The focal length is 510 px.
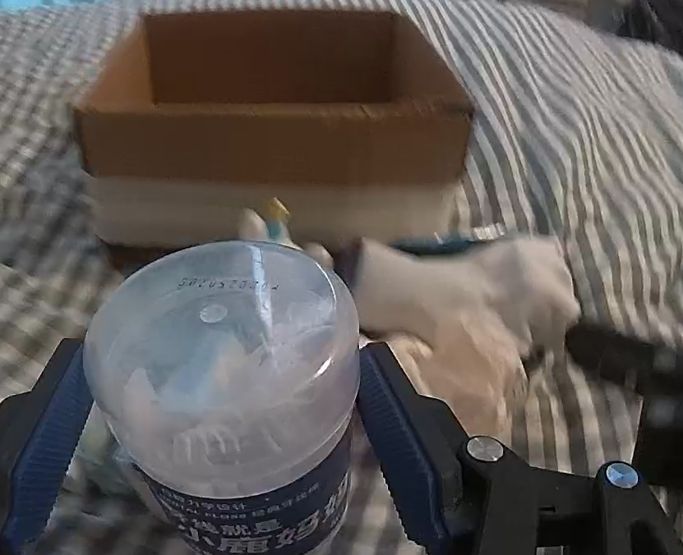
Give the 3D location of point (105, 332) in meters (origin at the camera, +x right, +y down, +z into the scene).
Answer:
(-0.045, 0.011, 0.090)

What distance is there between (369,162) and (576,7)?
203.1cm

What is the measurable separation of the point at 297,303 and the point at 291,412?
0.080 ft

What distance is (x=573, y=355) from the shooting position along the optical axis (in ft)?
0.506

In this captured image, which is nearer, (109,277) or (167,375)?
(167,375)

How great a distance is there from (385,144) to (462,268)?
0.073m

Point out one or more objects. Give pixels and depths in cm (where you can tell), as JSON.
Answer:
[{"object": "box", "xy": [272, 118], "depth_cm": 22.9}, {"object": "clear tub", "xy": [221, 382]}]

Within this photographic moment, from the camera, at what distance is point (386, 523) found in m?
0.192

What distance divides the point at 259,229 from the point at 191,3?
526mm

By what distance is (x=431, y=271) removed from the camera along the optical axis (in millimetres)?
243

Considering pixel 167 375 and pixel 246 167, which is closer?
pixel 167 375

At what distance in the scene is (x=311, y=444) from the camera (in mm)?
93

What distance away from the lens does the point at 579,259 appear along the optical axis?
31.7cm

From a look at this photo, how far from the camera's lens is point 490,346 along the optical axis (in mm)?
217

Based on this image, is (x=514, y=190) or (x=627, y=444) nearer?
(x=627, y=444)

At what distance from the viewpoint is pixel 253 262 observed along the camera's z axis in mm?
109

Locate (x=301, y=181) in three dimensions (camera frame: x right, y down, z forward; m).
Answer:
(-0.020, -0.049, 0.255)

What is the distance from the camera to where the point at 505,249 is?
0.255m
